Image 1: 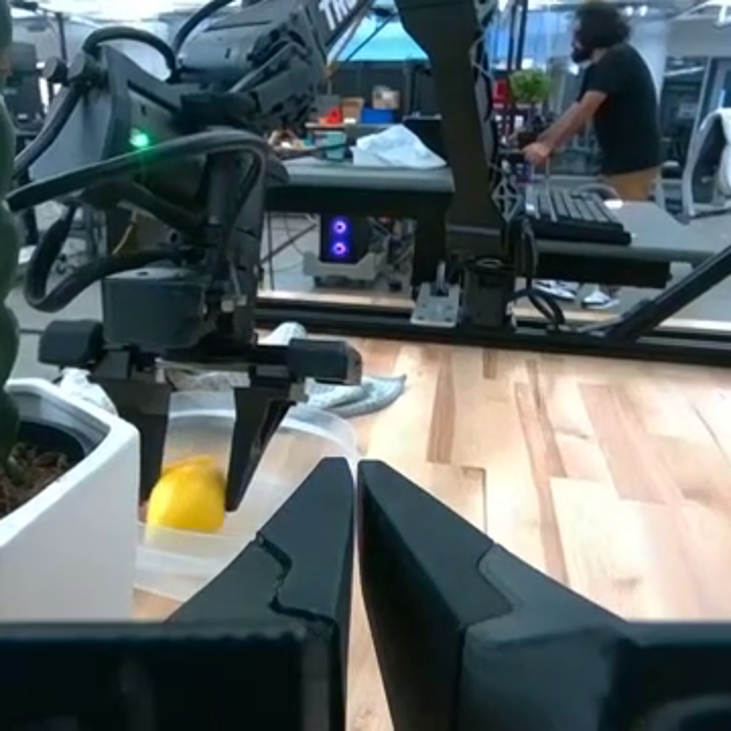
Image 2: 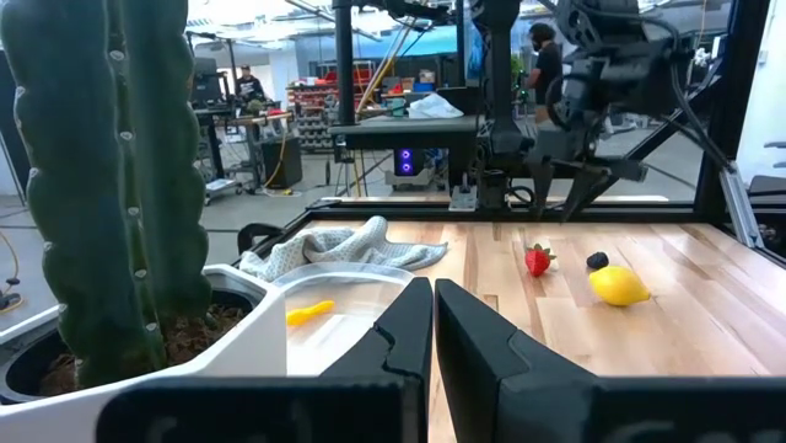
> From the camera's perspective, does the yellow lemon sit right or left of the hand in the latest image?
Right.
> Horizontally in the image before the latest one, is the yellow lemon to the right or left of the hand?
Left.
